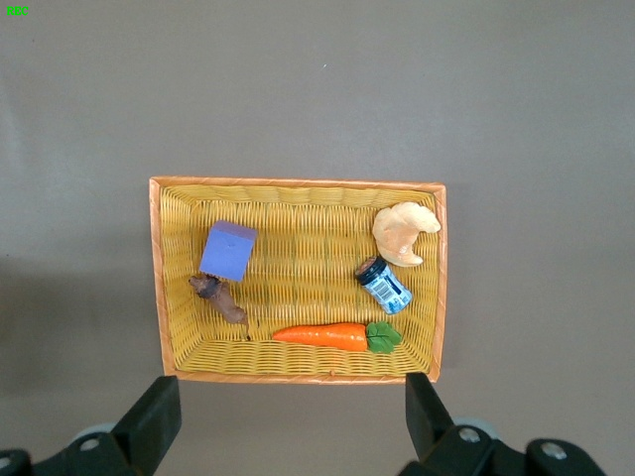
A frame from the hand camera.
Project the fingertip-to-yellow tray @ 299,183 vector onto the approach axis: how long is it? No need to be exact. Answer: 35 cm
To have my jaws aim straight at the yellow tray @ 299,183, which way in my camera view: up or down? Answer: up
